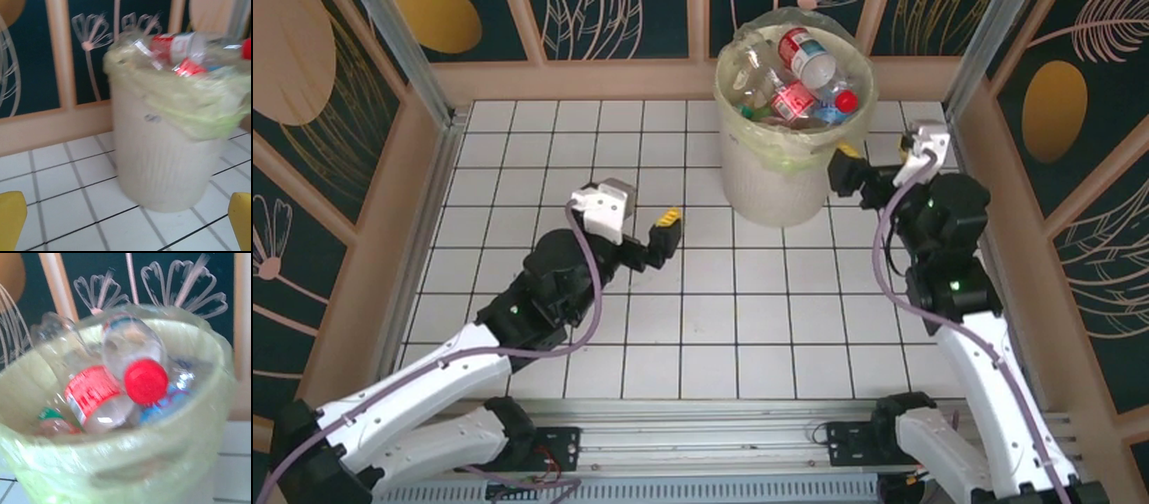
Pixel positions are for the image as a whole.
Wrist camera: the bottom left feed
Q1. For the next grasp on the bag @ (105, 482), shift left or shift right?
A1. left

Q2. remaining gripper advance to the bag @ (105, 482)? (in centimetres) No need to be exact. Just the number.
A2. 7

